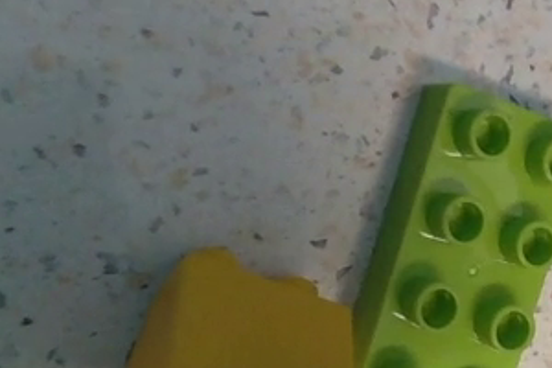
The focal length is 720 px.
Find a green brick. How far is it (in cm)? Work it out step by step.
Location: (468, 245)
Opposite edges: (377, 240), (540, 292)
Apparent size = √((540 - 377)² + (292 - 240)²) = 171 px
Physical size ≈ 3.3 cm
Depth = focal length · physical size / apparent size = 720 · 3.3 / 171 = 13.9 cm
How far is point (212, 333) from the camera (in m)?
0.110
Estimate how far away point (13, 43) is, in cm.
12.1
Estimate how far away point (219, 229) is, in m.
0.131
